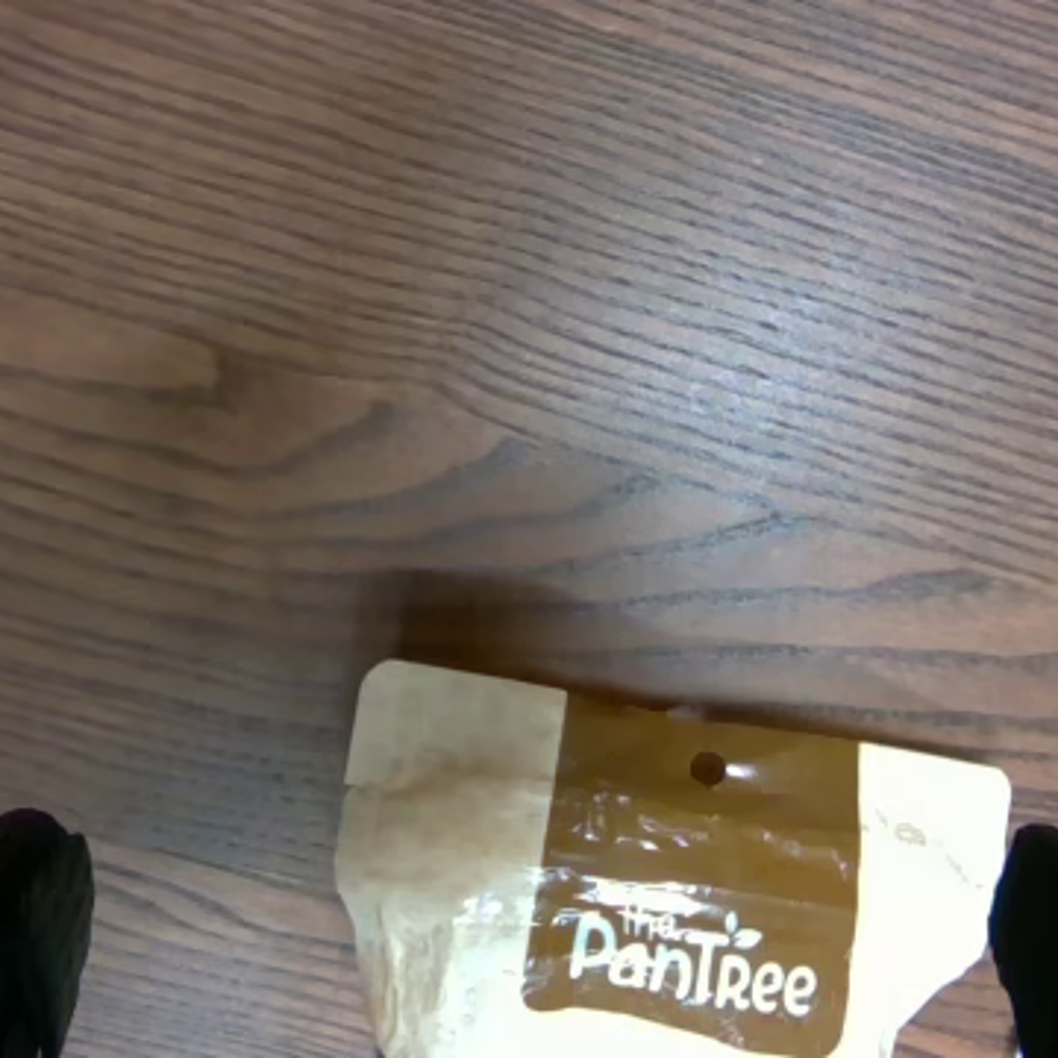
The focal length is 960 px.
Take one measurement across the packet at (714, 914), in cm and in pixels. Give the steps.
Physical size ≈ 14.8 cm
Opposite edges: (338, 849), (975, 960)
Size in the image = √((975 - 338)² + (960 - 849)²) = 647 px
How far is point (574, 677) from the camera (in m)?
0.23
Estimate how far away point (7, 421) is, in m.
0.21
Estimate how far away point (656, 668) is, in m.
0.23
